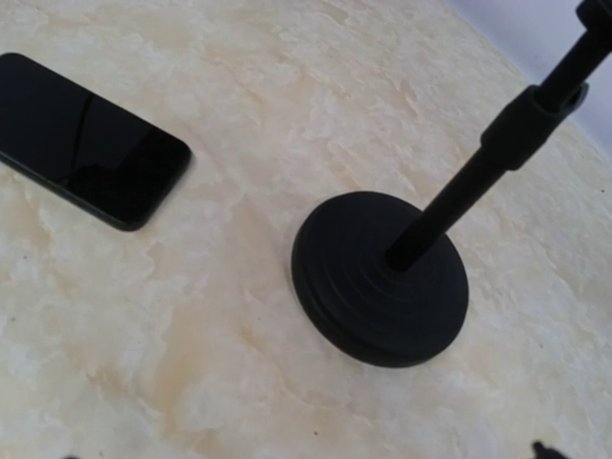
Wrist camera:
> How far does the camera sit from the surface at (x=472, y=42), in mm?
Somewhere near 515 mm.
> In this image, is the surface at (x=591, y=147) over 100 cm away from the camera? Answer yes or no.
No
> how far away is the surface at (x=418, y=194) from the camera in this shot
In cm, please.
Maybe 34.4 cm.
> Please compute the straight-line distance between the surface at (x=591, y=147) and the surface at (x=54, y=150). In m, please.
approx 0.512 m
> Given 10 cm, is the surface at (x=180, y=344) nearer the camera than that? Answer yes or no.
No
